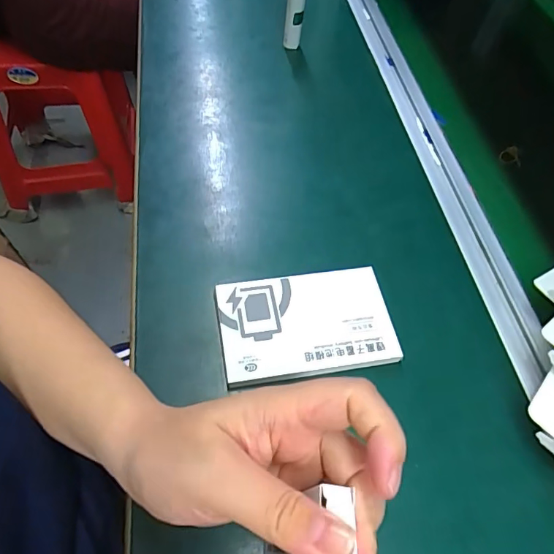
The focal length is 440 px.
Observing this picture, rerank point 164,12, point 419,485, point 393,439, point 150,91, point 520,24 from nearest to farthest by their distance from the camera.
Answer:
point 393,439, point 419,485, point 150,91, point 164,12, point 520,24

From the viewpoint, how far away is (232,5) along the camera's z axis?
1.860ft

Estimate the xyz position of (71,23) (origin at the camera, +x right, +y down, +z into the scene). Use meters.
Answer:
(-0.393, -0.484, 0.799)

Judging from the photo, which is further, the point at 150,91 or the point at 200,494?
the point at 150,91

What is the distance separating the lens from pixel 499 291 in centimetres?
41.1

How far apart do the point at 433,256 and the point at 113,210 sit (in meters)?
1.063

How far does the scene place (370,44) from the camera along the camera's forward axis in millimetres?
571

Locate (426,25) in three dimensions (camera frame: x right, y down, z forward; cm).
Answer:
(30.4, -51.3, 87.7)

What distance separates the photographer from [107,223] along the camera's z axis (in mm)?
1249

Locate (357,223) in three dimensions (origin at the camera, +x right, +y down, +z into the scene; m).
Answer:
(0.077, -0.052, 0.425)

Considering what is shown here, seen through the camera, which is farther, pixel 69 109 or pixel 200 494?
pixel 69 109

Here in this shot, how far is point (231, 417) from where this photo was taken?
19.6 centimetres

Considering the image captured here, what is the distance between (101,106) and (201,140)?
2.130 ft

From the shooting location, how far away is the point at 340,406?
0.609 ft

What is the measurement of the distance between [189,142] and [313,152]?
0.134 m

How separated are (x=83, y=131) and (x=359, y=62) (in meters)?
1.093

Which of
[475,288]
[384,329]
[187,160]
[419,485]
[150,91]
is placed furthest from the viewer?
[150,91]

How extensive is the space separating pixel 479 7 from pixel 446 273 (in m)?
0.710

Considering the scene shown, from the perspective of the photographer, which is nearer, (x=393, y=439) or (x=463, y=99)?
(x=393, y=439)

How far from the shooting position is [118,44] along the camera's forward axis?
0.798 metres

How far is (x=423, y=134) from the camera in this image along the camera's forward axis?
49.4 cm

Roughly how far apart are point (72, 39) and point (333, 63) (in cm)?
56.7

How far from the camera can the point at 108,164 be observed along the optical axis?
1149mm
